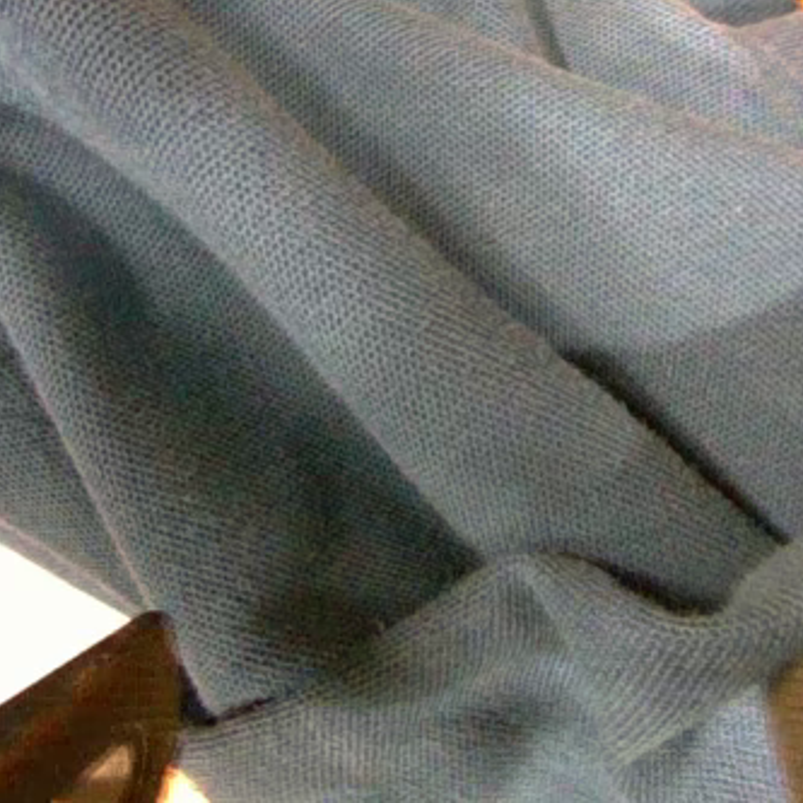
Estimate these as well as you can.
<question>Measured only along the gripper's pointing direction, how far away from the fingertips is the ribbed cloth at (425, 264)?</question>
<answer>31 mm.</answer>
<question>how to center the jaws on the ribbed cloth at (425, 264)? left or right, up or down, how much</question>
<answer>Left by 9 mm, up by 40 mm.</answer>
